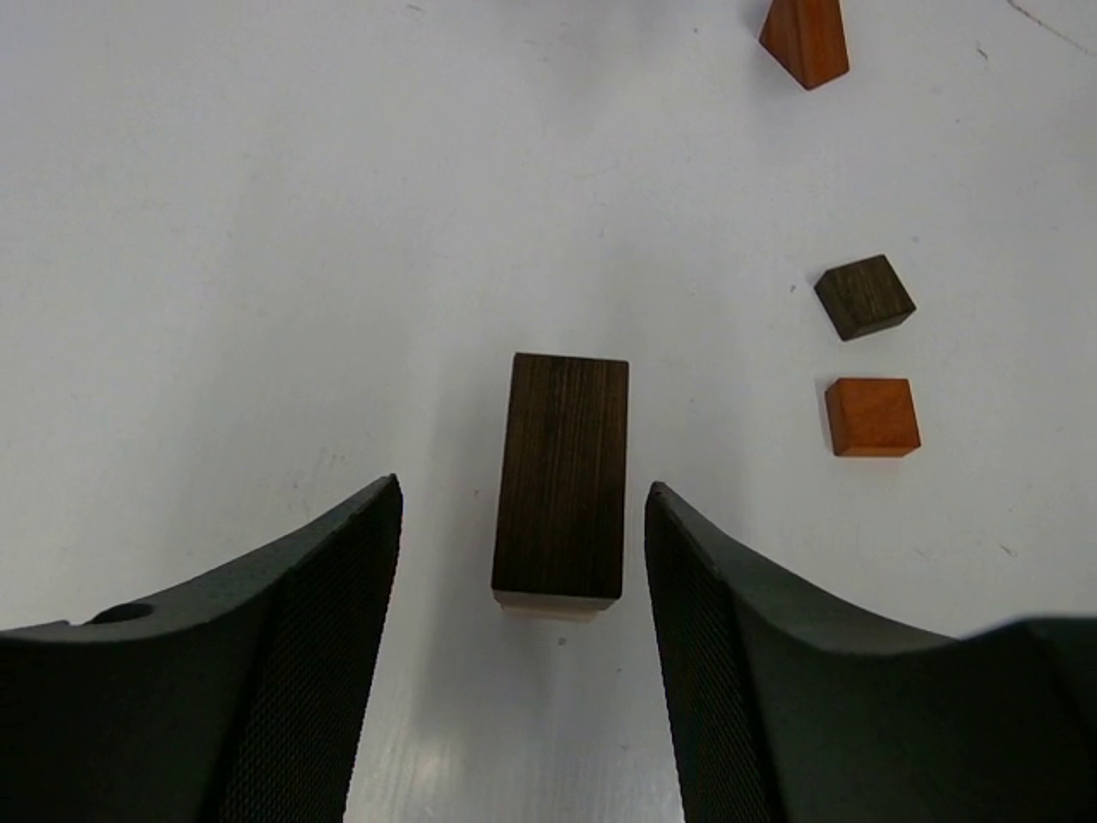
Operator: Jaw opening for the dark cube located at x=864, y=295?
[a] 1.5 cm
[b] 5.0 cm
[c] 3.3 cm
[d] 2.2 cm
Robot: [c] 3.3 cm
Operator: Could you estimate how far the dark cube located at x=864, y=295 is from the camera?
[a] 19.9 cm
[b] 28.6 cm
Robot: [b] 28.6 cm
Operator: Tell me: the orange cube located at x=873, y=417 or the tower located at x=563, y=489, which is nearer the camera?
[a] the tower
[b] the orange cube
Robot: [a] the tower
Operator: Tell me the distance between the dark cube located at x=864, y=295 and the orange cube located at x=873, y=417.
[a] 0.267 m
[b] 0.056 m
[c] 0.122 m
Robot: [b] 0.056 m
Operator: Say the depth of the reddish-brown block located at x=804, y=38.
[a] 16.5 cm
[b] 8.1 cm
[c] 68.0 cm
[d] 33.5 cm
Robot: [d] 33.5 cm
